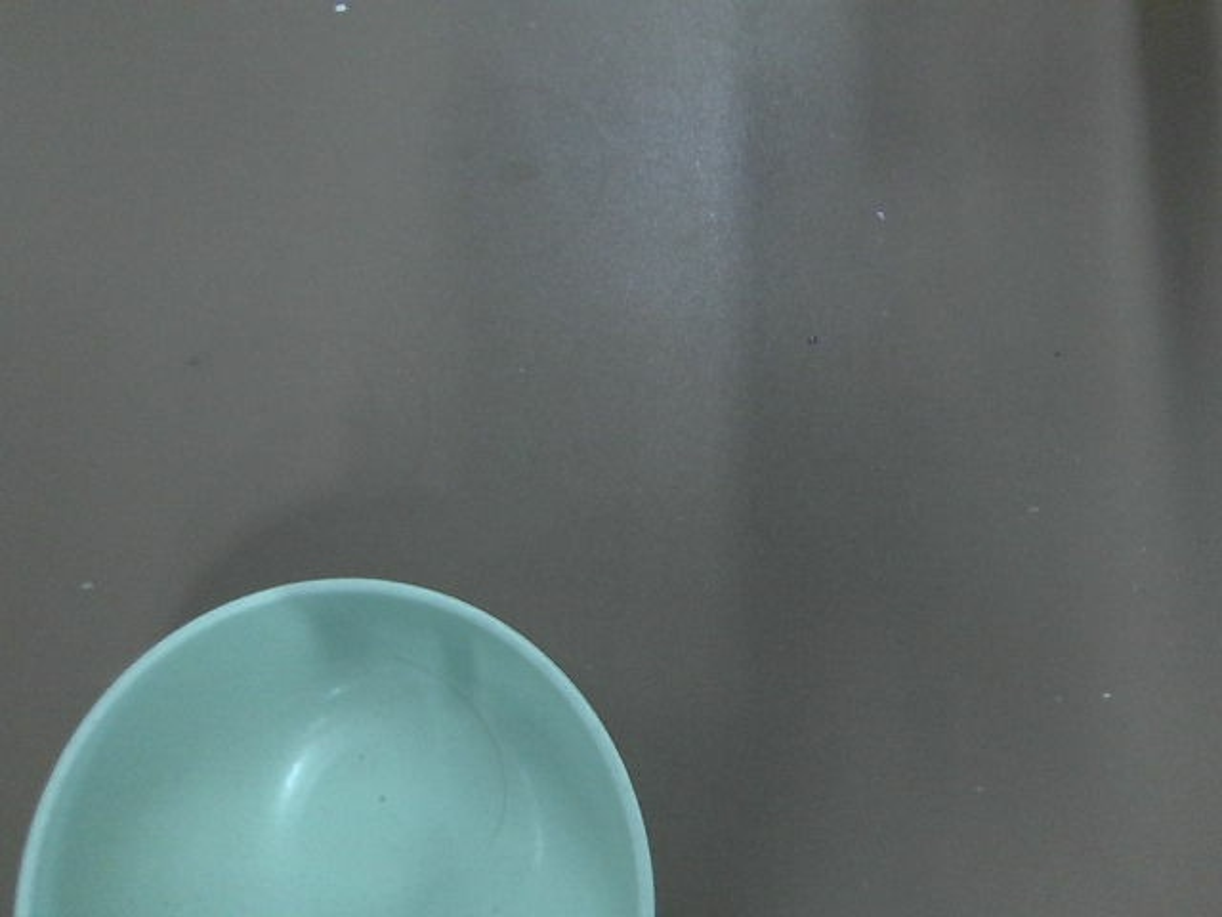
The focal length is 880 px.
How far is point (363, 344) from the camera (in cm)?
26.2
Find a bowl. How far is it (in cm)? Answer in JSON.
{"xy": [337, 746], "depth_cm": 23.7}
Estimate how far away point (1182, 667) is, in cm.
23.9
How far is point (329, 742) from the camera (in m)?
0.24
